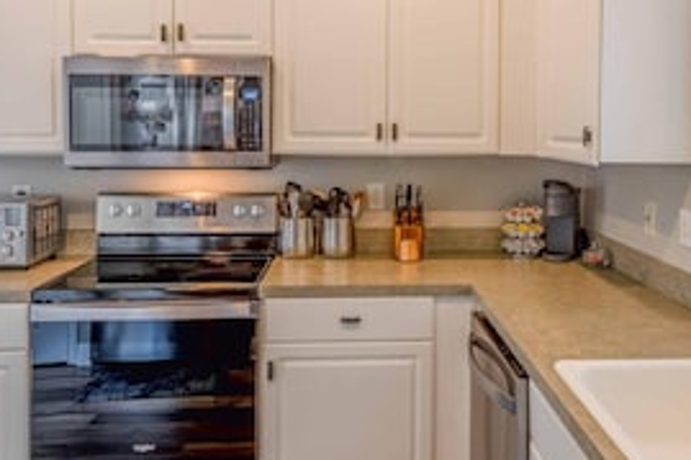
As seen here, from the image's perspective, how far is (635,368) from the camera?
1575 mm

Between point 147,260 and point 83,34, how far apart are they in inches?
37.2

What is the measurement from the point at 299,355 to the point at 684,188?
144cm

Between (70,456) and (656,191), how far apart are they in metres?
2.22

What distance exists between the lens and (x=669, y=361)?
1601 millimetres

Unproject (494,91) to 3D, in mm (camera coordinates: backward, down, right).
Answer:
(-2672, -592, 630)

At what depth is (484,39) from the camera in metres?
2.63

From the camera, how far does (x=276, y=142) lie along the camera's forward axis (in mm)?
2719

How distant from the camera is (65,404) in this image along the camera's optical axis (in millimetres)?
2443

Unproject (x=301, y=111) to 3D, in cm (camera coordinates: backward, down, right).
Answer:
(-270, -50, -17)

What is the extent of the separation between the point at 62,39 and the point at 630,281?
2.36 metres

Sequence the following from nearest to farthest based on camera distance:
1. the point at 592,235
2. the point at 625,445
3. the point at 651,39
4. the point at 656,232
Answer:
1. the point at 625,445
2. the point at 651,39
3. the point at 656,232
4. the point at 592,235

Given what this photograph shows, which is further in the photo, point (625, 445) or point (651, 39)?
point (651, 39)

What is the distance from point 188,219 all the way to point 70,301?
613 mm

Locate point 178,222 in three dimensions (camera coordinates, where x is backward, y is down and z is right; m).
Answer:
(-2.85, -0.06, -0.68)

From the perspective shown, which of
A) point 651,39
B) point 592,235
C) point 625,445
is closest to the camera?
point 625,445

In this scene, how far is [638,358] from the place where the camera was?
161 centimetres

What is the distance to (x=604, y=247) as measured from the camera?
2.65 metres

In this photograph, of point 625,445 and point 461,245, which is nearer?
point 625,445

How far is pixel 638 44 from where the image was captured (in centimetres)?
193

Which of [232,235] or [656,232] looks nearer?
[656,232]

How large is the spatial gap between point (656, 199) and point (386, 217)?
1.17 metres

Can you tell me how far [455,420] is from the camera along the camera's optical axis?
251 centimetres
